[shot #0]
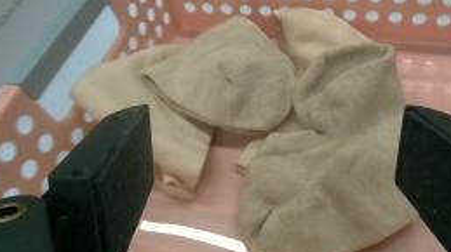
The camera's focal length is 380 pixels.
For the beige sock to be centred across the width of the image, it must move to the left.
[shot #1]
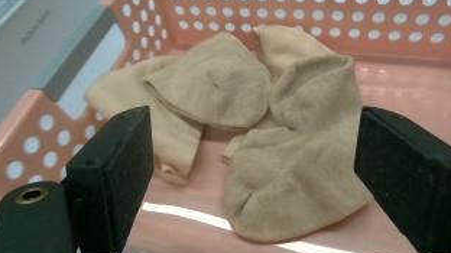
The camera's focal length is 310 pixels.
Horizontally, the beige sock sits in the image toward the right.
